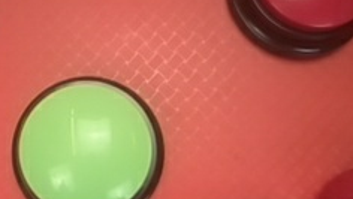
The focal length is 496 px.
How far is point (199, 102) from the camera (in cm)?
29.7
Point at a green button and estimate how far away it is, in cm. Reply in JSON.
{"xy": [87, 153], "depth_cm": 26.0}
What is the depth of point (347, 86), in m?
0.30
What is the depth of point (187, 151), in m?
0.29
